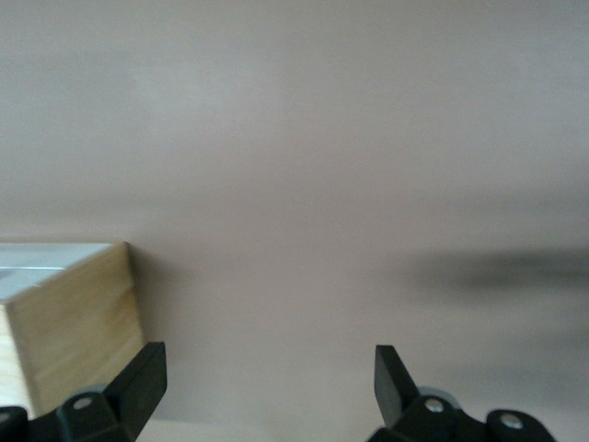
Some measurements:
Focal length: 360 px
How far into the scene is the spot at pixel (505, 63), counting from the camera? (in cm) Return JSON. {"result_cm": 41}
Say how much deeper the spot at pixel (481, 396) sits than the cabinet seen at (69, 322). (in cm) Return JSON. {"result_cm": 9}
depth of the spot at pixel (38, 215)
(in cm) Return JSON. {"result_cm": 56}
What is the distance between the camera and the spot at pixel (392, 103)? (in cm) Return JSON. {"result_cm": 44}
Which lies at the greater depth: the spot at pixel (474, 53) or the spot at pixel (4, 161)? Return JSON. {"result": "spot at pixel (4, 161)"}
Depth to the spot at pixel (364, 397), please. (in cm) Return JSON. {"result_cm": 56}
